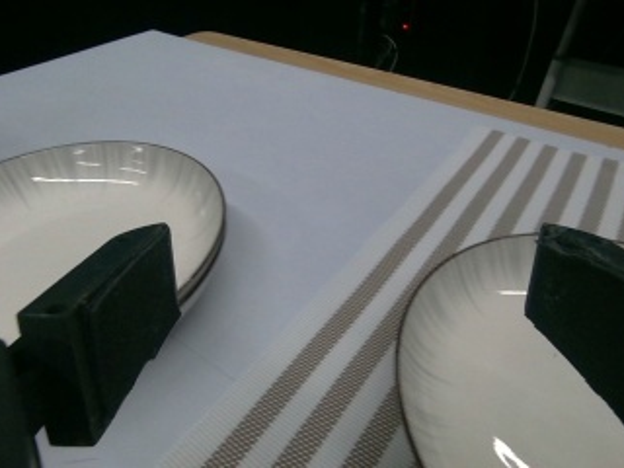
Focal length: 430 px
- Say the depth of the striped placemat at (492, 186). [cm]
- Roughly 31.0 cm.
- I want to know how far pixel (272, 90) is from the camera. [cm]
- Roughly 45.2 cm.
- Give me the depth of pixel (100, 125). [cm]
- Roughly 39.2 cm.
